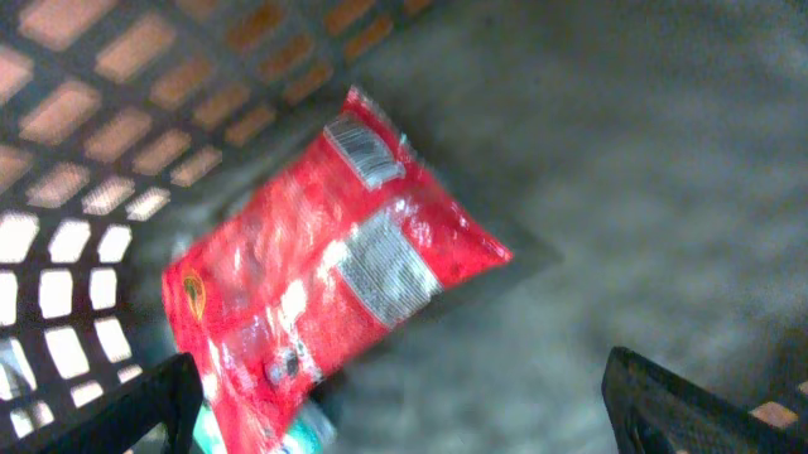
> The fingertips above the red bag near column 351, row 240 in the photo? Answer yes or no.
No
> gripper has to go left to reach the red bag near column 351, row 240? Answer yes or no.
Yes
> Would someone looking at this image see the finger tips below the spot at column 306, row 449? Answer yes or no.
No
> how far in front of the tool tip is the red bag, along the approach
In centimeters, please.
8.3 cm
